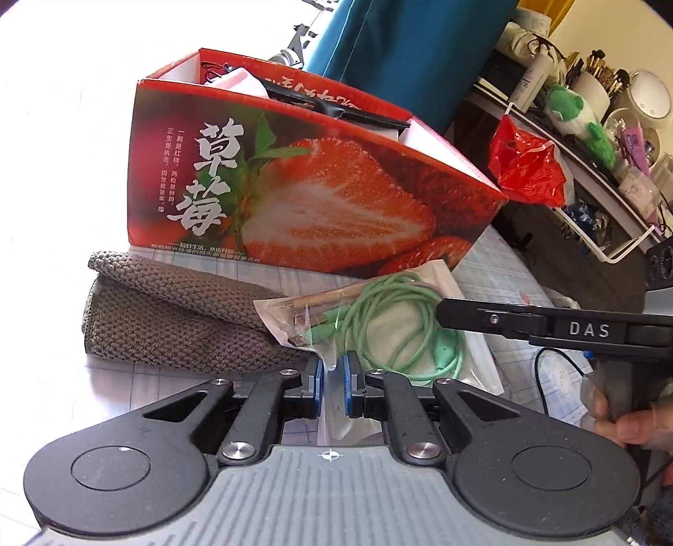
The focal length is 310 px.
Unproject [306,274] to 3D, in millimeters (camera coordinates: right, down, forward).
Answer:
(-21, -8, 264)

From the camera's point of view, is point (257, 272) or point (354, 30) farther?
point (354, 30)

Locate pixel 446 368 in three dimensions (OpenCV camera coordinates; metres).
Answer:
(0.070, 0.052, 0.177)

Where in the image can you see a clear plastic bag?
[390, 318]

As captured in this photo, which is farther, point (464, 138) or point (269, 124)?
point (464, 138)

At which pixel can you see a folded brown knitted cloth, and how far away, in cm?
(168, 311), 16.7 cm

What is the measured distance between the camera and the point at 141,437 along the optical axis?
0.183 feet

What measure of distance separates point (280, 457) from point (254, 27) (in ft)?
7.026

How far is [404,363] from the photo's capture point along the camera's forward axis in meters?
0.179

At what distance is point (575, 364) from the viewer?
0.348 m

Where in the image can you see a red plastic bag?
(525, 167)

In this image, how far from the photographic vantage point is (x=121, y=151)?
0.288 m

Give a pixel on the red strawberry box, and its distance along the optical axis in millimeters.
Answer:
[294, 209], 217 millimeters

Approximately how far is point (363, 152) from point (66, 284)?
224mm

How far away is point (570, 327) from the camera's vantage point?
0.118 meters

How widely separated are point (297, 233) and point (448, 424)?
185 mm

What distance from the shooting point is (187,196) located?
0.623ft

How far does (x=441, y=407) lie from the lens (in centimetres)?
8.2

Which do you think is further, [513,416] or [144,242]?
[144,242]

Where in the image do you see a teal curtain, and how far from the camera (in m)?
(400, 55), 0.420 m

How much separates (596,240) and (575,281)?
328 mm

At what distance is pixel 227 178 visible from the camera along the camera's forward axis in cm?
18.8
